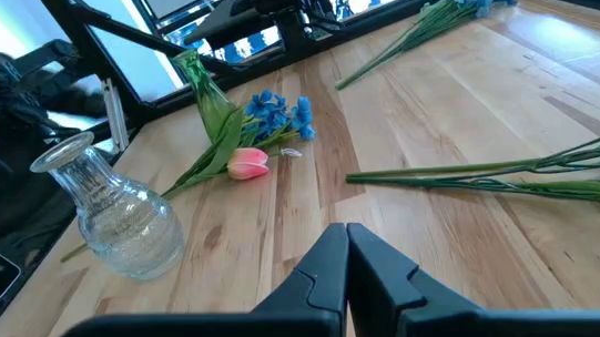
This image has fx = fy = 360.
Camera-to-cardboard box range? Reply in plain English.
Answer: I can't answer that: there isn't a cardboard box in the photo.
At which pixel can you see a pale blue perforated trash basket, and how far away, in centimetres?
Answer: I don't see any pale blue perforated trash basket in this image.
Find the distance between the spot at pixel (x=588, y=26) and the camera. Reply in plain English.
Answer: Maybe 39.3 cm.
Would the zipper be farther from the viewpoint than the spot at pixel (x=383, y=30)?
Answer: I don't see any zipper in this image.
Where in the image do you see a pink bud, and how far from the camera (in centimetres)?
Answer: (x=246, y=164), 39.8 cm
